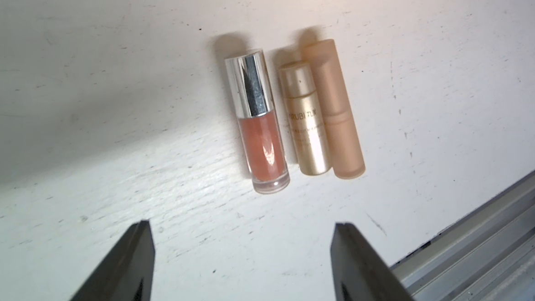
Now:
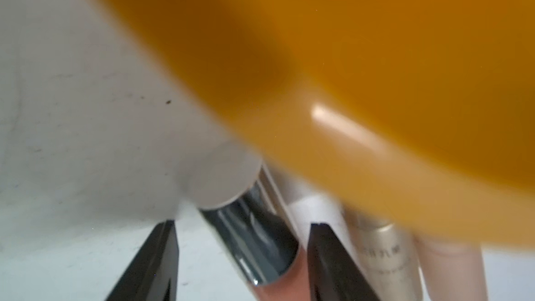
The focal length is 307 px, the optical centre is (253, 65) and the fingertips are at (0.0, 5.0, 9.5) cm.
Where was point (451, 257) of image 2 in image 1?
[340, 124]
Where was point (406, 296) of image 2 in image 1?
[318, 151]
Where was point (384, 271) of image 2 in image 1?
[305, 129]
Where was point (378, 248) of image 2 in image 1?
[302, 111]
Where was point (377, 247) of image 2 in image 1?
[301, 111]
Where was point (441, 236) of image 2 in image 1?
[334, 108]
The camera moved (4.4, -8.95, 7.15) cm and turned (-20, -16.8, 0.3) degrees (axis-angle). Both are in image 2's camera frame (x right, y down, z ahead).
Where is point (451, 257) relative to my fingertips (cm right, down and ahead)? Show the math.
Same point in image 1: (340, 124)
Lens distortion: small
With the camera's turn undone = (340, 124) rotated by (20, 16.8, -0.3) degrees = (449, 15)
Parallax in y = 15 - 257 = -242 px
Pixels from centre = 15 - 65 = -50 px
Depth = (focal length * move down - pixels from centre * move ahead) / parallax = (307 * (-8.95) - (-50) * 7.15) / (-242) = (-2747.65 - (-357.5)) / (-242) = -2390.15 / (-242) = 9.9 cm
Right of the camera: about 6.4 cm
Down from the camera: about 5.8 cm
From the fingertips = (right, down, depth) - fingertips = (6.4, 5.8, 9.9) - (0.0, 5.0, 9.5) = (6.4, 0.8, 0.4) cm
Between the fingers? no
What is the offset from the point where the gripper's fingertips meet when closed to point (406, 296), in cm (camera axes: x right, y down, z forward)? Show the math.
Same point in image 1: (318, 151)
Lens distortion: small
With the camera's turn undone = (318, 151) rotated by (20, 16.8, -0.3) degrees = (418, 44)
Parallax in y = 44 - 296 = -252 px
Pixels from centre = 44 - 65 = -21 px
Depth = (focal length * move down - pixels from centre * move ahead) / parallax = (307 * (-8.95) - (-21) * 7.15) / (-252) = (-2747.65 - (-150.15)) / (-252) = -2597.5 / (-252) = 10.3 cm
Right of the camera: about 5.1 cm
Down from the camera: about 7.3 cm
From the fingertips = (right, down, depth) - fingertips = (5.1, 7.3, 10.3) - (0.0, 5.0, 9.5) = (5.1, 2.3, 0.8) cm
Between the fingers? no
